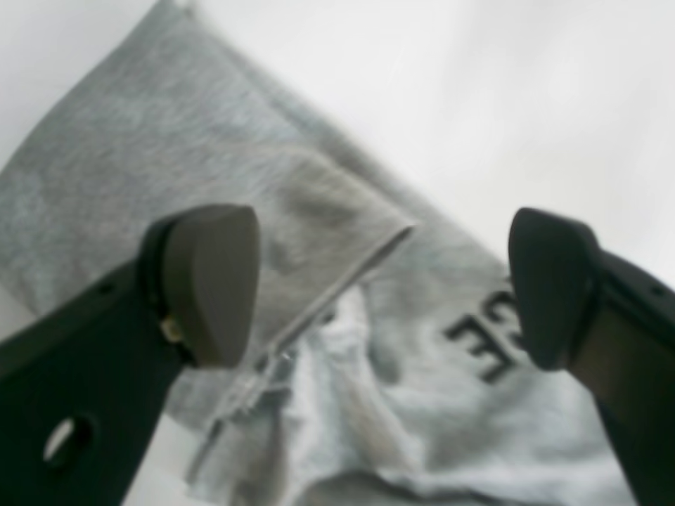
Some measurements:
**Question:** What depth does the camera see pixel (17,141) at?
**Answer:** Roughly 0.274 metres from the viewpoint.

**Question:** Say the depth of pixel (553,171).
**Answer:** Pixel (553,171) sits about 0.210 metres away.

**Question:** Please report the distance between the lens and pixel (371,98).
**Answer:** Looks like 0.231 metres.

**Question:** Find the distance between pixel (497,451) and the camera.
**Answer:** Maybe 0.197 metres.

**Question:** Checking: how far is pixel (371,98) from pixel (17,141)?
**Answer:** I'd say 0.232 metres.

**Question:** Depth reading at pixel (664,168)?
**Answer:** It's roughly 0.200 metres from the lens.

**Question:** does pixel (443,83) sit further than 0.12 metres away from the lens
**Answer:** Yes

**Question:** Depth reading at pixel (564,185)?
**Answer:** Estimated at 0.209 metres.

